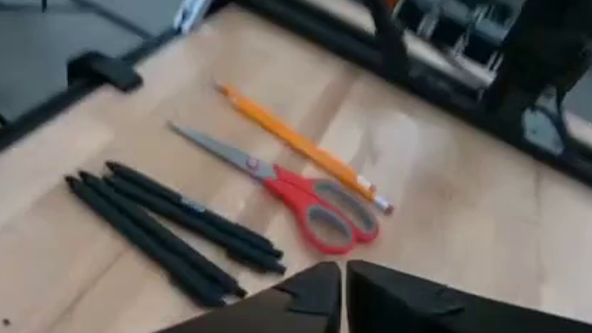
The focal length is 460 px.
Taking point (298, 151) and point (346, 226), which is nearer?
point (346, 226)

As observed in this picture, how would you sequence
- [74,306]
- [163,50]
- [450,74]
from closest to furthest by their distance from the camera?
[74,306] → [163,50] → [450,74]

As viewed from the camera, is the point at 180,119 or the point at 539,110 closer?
the point at 180,119

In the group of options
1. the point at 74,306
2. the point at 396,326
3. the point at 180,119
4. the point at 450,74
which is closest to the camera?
the point at 396,326

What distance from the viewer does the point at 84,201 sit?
308mm

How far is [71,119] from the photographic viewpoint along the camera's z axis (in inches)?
14.13

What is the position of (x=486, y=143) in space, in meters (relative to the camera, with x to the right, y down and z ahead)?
(0.227, -0.027, 0.548)

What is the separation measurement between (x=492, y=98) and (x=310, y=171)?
0.28 meters

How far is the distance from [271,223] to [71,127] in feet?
0.56

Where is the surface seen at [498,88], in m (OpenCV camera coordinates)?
(0.241, -0.093, 0.551)

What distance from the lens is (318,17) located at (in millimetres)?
601

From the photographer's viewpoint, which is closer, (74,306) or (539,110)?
(74,306)

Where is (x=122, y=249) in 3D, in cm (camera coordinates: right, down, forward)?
(-11.2, 5.3, 29.2)

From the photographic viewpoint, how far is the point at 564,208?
1.649ft

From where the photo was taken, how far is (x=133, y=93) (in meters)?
0.40

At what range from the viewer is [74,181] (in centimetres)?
31.0

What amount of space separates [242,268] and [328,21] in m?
0.39

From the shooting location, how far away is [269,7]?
57.8 centimetres

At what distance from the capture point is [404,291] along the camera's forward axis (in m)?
0.08

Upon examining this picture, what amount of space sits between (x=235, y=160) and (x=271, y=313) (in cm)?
32.0

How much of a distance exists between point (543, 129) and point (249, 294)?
44.6cm

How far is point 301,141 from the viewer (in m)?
0.42

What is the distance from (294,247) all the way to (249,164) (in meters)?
0.08
